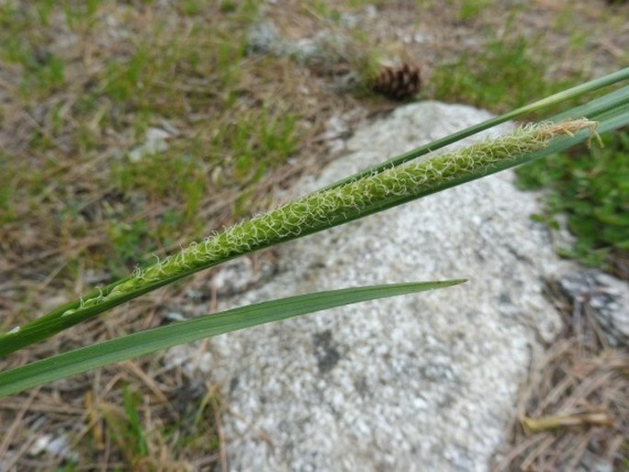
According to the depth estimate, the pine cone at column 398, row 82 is 1.165 m from the camera.
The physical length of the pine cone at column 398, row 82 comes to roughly 0.075 m.
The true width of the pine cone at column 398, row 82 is 0.050 m.
